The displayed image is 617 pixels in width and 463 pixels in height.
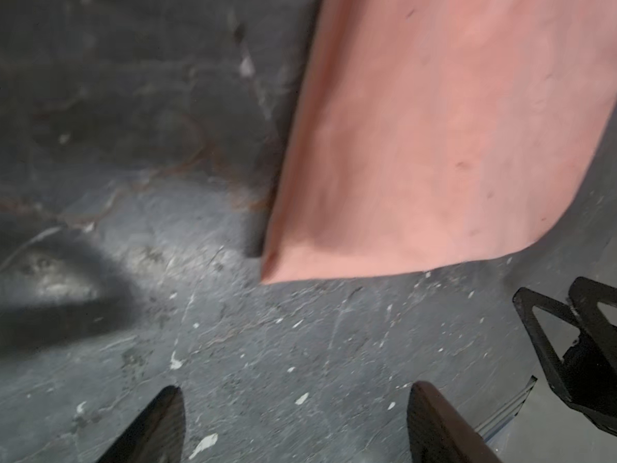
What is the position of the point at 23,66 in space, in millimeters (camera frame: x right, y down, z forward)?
(-55, -30, 64)

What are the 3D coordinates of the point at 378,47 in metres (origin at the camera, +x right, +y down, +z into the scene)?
(0.020, -0.048, 0.096)

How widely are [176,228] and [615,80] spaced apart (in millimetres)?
247

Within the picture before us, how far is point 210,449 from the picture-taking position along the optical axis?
0.500ft

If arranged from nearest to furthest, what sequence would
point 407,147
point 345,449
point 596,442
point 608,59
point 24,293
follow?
point 24,293, point 407,147, point 608,59, point 345,449, point 596,442

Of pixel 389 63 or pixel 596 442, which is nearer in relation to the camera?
pixel 389 63

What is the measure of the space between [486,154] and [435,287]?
9.8 cm

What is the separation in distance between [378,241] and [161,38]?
0.304ft

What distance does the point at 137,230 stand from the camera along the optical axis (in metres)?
0.092

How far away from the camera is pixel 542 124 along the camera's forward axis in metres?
0.164

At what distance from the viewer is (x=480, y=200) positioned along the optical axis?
6.29 inches

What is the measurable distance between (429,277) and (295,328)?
97 millimetres

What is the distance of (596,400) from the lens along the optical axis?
0.818 feet

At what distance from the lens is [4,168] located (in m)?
0.069

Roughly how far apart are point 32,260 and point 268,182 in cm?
6.4

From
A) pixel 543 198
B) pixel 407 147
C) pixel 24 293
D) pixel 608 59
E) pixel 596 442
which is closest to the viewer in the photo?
pixel 24 293

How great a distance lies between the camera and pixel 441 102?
115 mm

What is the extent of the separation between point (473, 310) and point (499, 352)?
0.519 feet

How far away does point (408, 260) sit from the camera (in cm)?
14.9

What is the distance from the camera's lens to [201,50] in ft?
0.268

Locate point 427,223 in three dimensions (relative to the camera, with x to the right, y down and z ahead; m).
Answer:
(0.048, -0.004, 0.143)

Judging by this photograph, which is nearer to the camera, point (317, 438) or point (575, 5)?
point (575, 5)

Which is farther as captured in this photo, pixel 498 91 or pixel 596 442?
pixel 596 442
